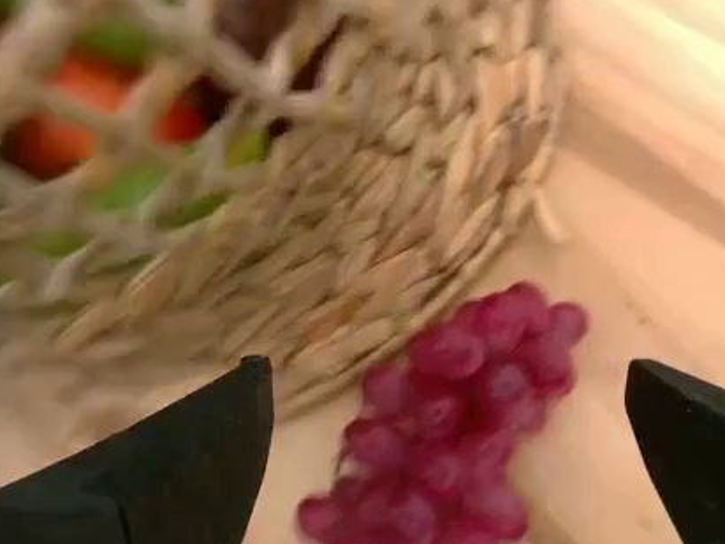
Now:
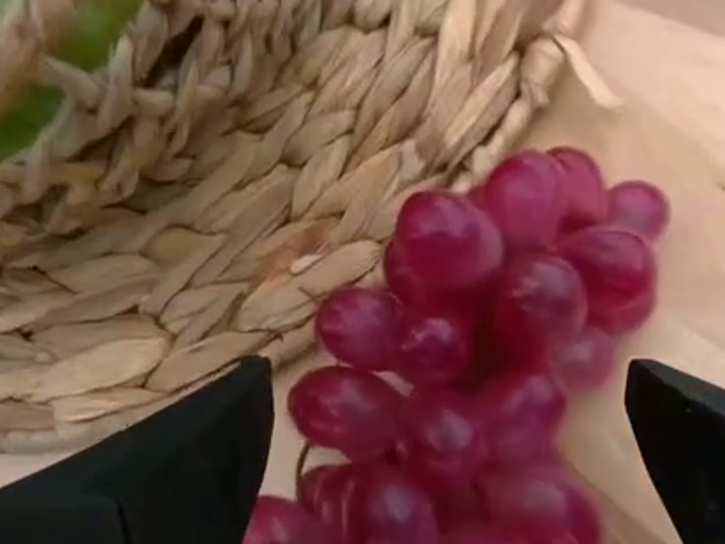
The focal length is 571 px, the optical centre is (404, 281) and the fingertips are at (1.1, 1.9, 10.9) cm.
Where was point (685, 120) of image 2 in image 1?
[608, 255]
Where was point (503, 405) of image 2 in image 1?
[475, 450]
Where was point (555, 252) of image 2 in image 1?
[516, 356]
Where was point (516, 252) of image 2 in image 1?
[493, 357]
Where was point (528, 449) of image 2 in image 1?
[490, 478]
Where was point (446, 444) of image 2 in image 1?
[443, 474]
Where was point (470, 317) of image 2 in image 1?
[461, 397]
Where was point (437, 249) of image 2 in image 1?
[447, 357]
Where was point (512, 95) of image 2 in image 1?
[494, 223]
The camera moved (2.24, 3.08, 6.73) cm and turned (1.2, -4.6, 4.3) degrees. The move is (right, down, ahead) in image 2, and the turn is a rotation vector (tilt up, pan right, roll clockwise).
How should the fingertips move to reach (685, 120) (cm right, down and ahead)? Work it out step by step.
Match in image 1: (608, 255)
Lens distortion: small
Without the rotation = (608, 255) rotated by (-1.2, 4.6, -4.3) degrees = (659, 249)
Disparity in y = 249 - 120 = 129 px
Pixels from centre = 249 - 281 = -32 px
Depth = (focal length · move down - pixels from centre · move ahead) / disparity = (571 · 3.08 - (-32) · 6.73) / 129 = (1758.68 - (-215.36)) / 129 = 1974.04 / 129 = 15.3 cm
Right of the camera = (x - centre x) · depth / focal length = (685 - 404) · 15.3 / 571 = 7.5 cm
Down from the camera = (y - centre y) · depth / focal length = (120 - 281) · 15.3 / 571 = -4.3 cm
From the fingertips = (right, down, depth) - fingertips = (7.5, -4.3, 15.3) - (1.1, 1.9, 10.9) = (6.4, -6.2, 4.4) cm
If I closed now, would that point be between the fingertips? no
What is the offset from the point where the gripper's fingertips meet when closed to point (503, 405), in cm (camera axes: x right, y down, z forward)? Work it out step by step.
Match in image 1: (475, 450)
Lens distortion: small
Without the rotation = (475, 450) rotated by (-1.2, 4.6, -4.3) degrees = (536, 458)
Disparity in y = 458 - 405 = 53 px
Pixels from centre = 458 - 281 = 177 px
Depth = (focal length · move down - pixels from centre · move ahead) / disparity = (571 · 3.08 - 177 · 6.73) / 53 = (1758.68 - 1191.21) / 53 = 567.47 / 53 = 10.7 cm
Right of the camera = (x - centre x) · depth / focal length = (503 - 404) · 10.7 / 571 = 1.9 cm
Down from the camera = (y - centre y) · depth / focal length = (405 - 281) · 10.7 / 571 = 2.3 cm
From the fingertips = (right, down, depth) - fingertips = (1.9, 2.3, 10.7) - (1.1, 1.9, 10.9) = (0.8, 0.4, -0.2) cm
If I closed now, would that point be between the fingertips? yes
